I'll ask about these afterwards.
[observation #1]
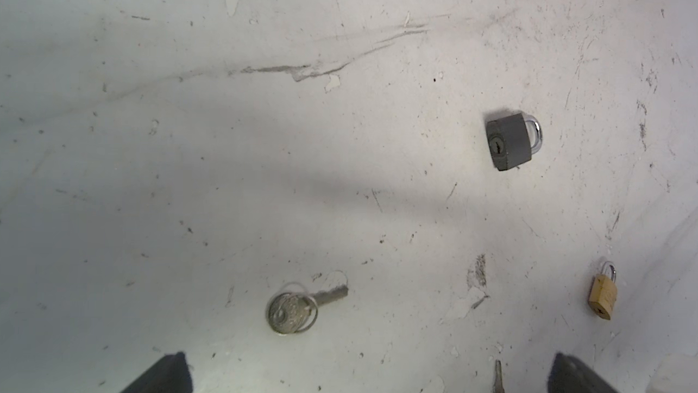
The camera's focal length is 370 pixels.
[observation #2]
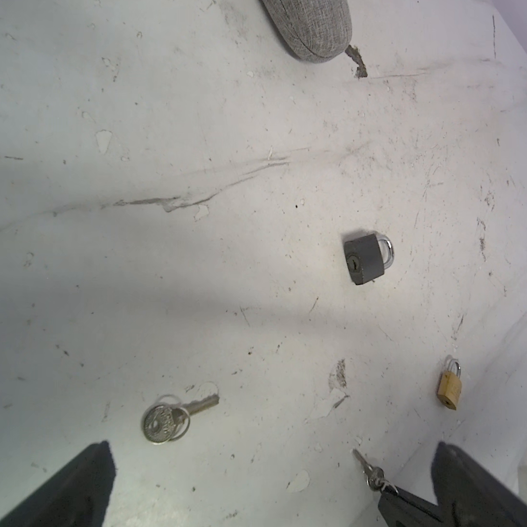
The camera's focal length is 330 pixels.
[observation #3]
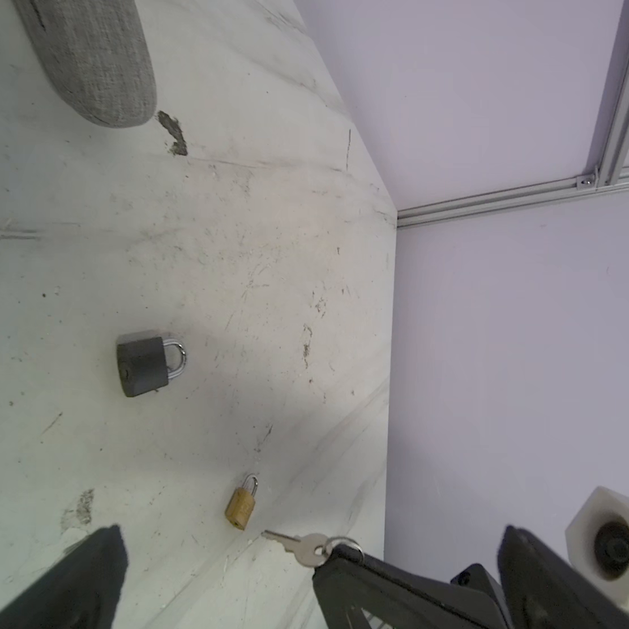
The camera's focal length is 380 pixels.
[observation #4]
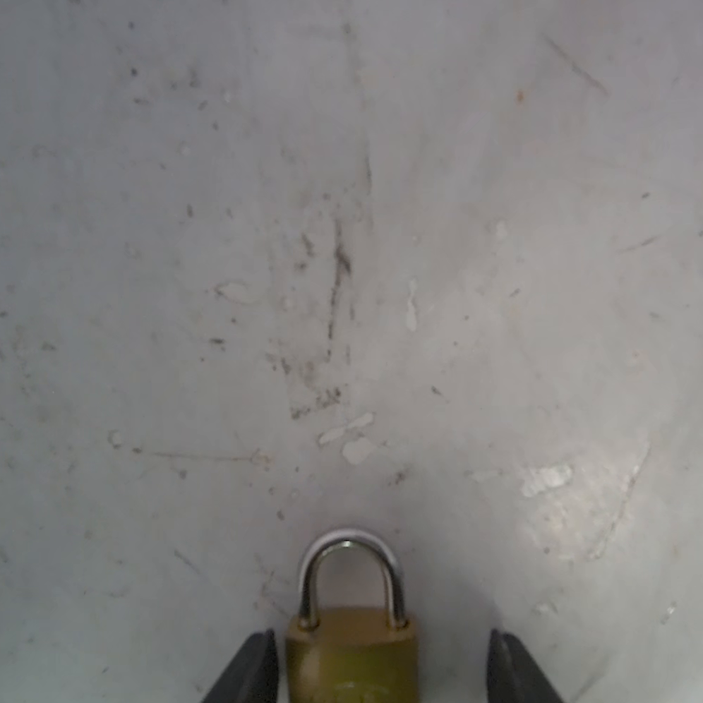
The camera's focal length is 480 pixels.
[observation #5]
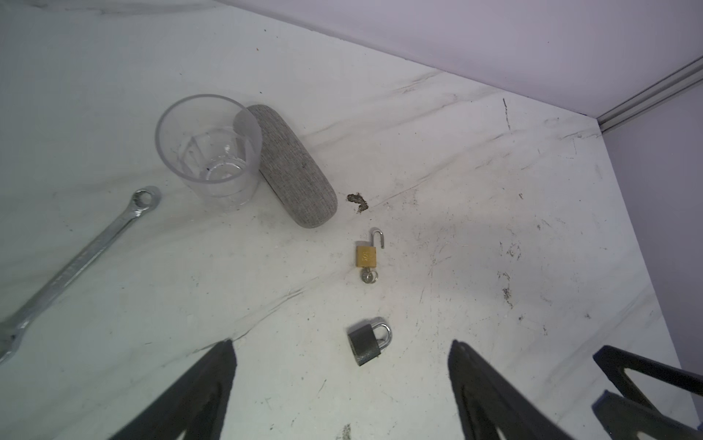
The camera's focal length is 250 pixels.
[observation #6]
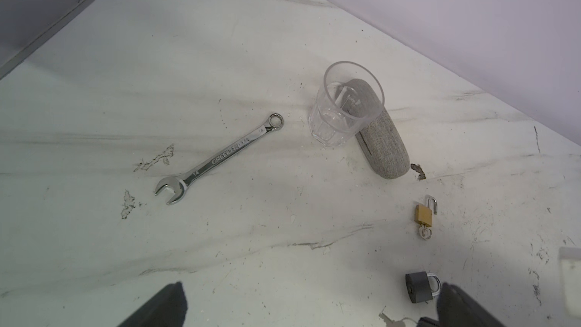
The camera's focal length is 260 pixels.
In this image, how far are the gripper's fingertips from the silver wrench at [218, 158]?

~0.257m

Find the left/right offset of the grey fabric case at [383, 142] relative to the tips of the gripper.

right by 0.104m

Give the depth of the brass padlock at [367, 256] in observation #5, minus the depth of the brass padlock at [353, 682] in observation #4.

0.220m

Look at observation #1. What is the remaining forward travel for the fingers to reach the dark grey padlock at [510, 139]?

~0.159m

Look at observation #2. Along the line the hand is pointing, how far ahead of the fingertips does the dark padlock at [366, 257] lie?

~0.161m

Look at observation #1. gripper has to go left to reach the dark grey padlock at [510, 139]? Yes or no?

no

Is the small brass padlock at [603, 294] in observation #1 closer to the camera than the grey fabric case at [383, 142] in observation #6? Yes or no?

yes

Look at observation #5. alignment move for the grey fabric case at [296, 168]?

left by 0.053m / up by 0.006m

